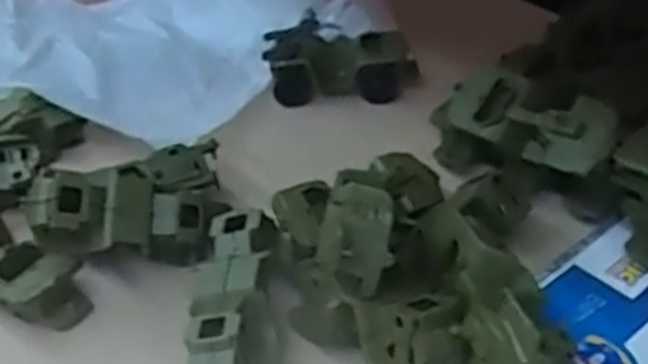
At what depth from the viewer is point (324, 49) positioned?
3.583 ft

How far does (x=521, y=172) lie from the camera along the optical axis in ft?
2.783

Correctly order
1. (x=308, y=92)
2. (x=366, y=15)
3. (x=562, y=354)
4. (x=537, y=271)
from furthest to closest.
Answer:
(x=366, y=15)
(x=308, y=92)
(x=537, y=271)
(x=562, y=354)

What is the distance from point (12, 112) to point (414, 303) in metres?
0.583

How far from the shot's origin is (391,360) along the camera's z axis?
65.2 cm

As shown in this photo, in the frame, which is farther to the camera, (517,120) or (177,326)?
(517,120)

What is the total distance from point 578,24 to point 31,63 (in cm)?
63.5

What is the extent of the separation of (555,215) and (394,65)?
31.0 centimetres

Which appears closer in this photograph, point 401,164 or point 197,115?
point 401,164

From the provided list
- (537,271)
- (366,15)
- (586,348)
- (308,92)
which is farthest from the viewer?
(366,15)

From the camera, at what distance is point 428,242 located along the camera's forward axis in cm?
72.2

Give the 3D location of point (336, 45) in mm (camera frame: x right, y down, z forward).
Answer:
(17, -182, 1121)

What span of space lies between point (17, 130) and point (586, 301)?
636 mm

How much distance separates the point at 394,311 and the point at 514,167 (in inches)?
10.21

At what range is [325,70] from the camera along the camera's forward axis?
3.401 ft

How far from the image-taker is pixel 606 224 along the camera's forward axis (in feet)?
2.827

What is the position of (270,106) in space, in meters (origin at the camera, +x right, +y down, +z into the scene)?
(-0.066, -0.094, 1.052)

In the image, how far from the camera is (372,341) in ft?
2.169

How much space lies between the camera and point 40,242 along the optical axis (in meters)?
0.772

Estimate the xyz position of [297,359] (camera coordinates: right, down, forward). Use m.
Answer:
(-0.022, 0.145, 0.686)

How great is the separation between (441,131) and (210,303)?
0.342 meters

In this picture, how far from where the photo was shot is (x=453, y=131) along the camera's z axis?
35.23 inches
